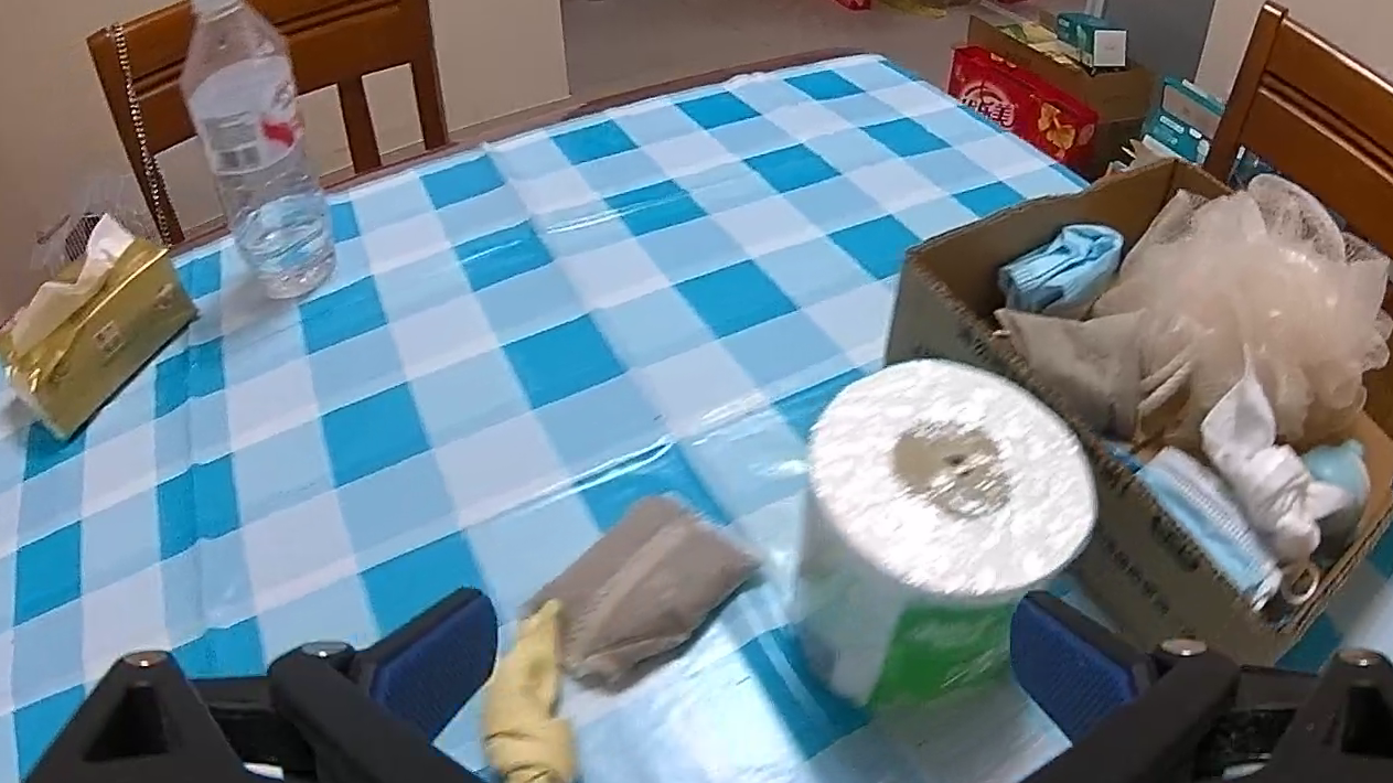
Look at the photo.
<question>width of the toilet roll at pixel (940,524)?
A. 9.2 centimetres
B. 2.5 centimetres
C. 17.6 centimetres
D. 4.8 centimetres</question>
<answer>A.</answer>
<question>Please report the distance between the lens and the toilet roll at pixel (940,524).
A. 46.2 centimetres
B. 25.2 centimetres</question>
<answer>B.</answer>
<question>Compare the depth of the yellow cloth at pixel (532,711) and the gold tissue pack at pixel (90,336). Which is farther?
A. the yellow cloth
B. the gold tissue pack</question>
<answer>B.</answer>
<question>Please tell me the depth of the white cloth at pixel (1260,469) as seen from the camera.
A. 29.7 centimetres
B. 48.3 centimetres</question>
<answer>A.</answer>
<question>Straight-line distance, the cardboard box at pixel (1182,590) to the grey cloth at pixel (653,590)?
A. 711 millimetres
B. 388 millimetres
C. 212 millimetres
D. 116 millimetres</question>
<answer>C.</answer>
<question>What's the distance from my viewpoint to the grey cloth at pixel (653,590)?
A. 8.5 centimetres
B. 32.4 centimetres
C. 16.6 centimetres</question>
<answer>B.</answer>
